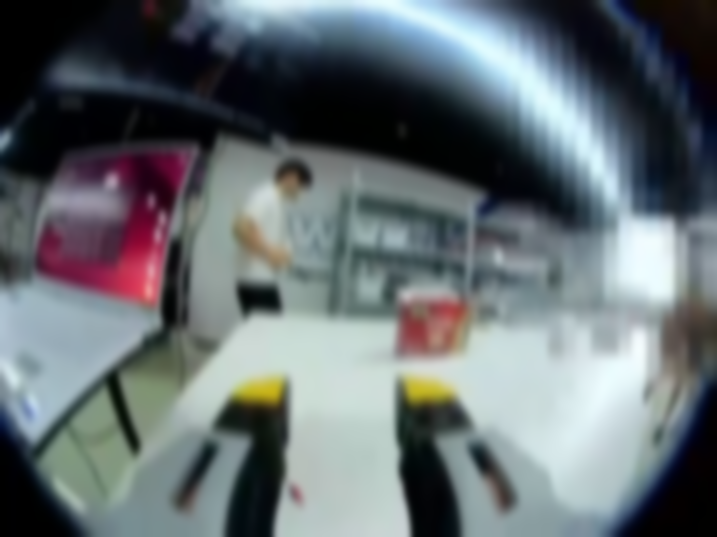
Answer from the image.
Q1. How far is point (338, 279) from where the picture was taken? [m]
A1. 2.71

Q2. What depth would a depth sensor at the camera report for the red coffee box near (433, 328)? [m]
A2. 0.61

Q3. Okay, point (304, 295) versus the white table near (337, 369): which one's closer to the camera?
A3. white table near (337, 369)

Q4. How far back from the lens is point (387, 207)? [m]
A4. 2.76

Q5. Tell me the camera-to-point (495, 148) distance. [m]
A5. 2.30

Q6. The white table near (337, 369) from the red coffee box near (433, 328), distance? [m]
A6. 0.29

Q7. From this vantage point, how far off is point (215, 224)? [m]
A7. 2.30

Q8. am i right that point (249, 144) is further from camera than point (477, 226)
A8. No.

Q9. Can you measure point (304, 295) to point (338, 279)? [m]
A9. 0.46

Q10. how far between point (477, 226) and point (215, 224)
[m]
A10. 3.37

